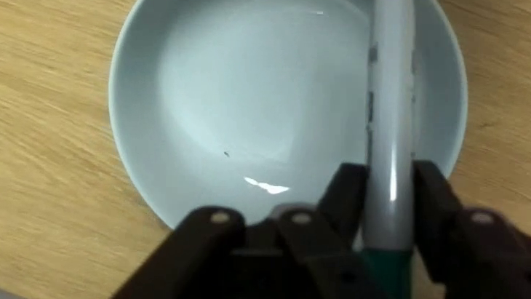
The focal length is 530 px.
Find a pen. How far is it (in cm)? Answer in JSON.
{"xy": [393, 81], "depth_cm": 16.4}
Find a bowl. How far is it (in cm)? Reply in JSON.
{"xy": [255, 81], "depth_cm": 33.0}
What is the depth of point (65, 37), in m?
0.340
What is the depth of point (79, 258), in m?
0.383
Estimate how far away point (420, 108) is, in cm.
29.1
